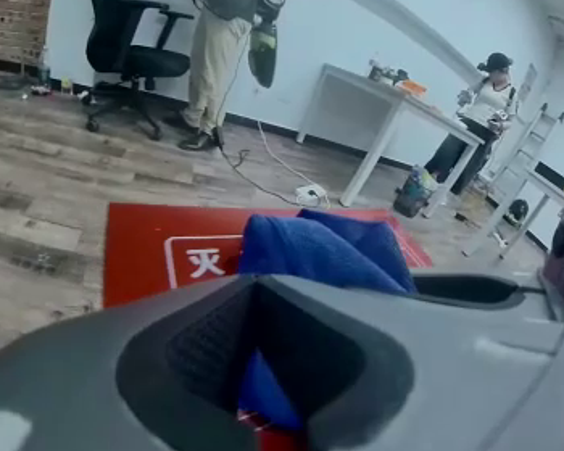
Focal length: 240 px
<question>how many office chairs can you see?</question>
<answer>just one</answer>
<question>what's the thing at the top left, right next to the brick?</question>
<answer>a black office chair</answer>
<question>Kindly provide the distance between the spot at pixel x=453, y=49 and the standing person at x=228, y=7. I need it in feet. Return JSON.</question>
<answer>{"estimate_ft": 7.5}</answer>
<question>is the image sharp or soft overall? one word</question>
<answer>Soft</answer>
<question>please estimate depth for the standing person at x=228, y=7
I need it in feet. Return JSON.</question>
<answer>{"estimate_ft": 2.7}</answer>
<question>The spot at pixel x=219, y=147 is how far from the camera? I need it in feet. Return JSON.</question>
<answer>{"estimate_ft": 4.6}</answer>
